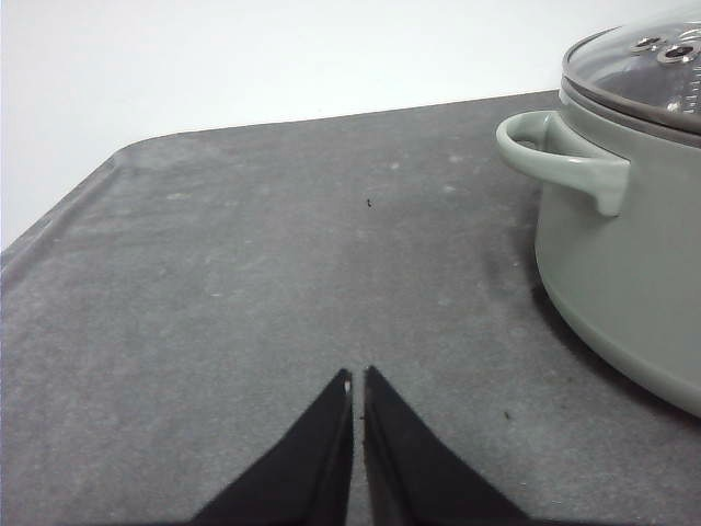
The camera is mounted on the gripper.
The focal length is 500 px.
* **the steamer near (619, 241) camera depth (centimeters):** 21.2
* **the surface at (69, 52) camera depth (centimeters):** 66.4
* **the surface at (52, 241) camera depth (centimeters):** 47.6
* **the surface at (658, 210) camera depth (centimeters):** 19.2
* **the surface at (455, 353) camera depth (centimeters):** 29.1
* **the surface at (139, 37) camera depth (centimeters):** 65.9
